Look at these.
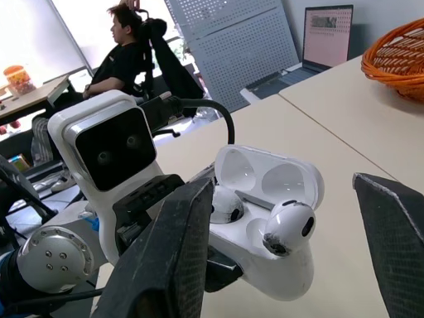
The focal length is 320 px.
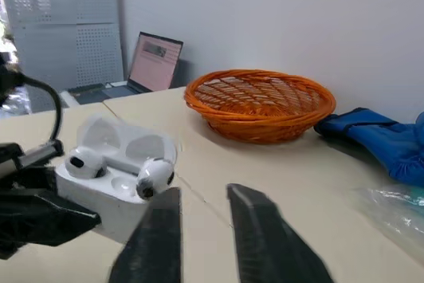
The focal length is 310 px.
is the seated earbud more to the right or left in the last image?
left
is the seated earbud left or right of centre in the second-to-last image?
right
